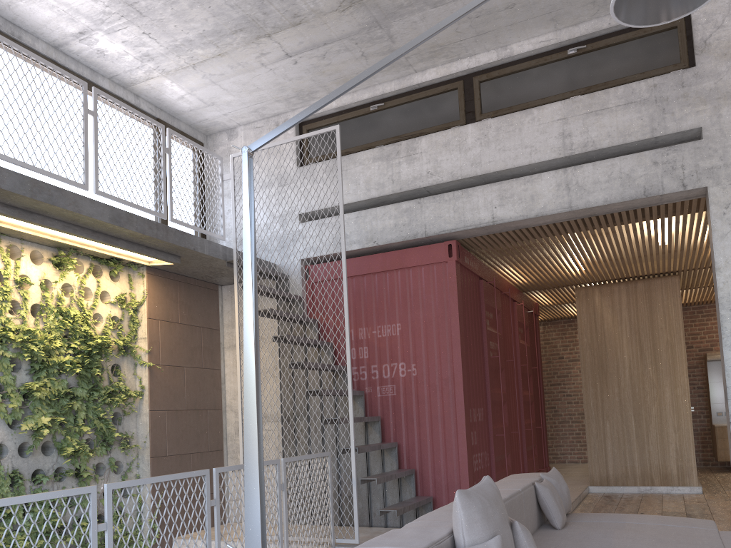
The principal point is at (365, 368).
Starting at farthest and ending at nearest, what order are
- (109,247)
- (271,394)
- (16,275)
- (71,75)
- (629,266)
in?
(629,266), (271,394), (109,247), (16,275), (71,75)

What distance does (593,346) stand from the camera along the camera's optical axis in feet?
31.9

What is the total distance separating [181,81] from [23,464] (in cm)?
438

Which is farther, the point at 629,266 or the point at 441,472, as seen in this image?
the point at 629,266

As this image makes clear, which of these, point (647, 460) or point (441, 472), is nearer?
point (441, 472)

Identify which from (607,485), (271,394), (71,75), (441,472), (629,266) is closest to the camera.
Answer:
(71,75)

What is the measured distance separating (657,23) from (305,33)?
13.8ft

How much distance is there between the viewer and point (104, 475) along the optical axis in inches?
250

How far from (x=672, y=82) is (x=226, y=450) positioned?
6.24m

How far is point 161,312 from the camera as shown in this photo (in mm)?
6996

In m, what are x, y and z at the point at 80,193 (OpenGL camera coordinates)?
(-2.91, 1.79, -6.38)

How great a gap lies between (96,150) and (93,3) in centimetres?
146

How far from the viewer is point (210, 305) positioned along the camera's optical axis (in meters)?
7.77

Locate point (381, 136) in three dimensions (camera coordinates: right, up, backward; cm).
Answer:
(19, 269, -725)

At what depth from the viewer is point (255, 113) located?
7735 mm

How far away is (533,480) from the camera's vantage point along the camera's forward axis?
4583 millimetres

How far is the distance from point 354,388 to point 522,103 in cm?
355

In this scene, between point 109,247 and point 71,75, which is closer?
point 71,75

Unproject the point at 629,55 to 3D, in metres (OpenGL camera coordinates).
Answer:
(2.58, 3.06, -6.12)

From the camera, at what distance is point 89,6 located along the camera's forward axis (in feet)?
18.5

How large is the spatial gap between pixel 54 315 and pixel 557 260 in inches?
237

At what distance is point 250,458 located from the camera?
308 cm

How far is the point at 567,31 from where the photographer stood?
6.29 meters
